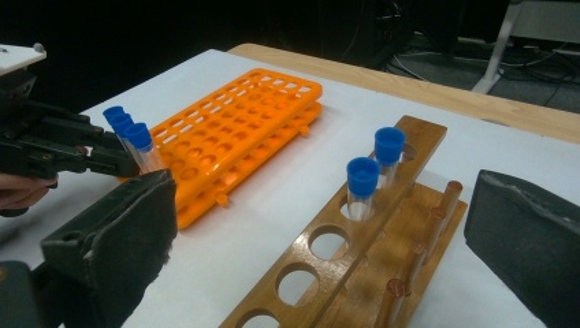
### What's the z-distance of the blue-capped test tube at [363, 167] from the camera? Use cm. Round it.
15 centimetres.

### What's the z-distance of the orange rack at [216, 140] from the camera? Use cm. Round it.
32 centimetres.

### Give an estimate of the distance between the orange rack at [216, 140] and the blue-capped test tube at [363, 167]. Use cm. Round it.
Estimated: 21 centimetres.

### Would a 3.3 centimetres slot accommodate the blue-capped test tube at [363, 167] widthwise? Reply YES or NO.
YES

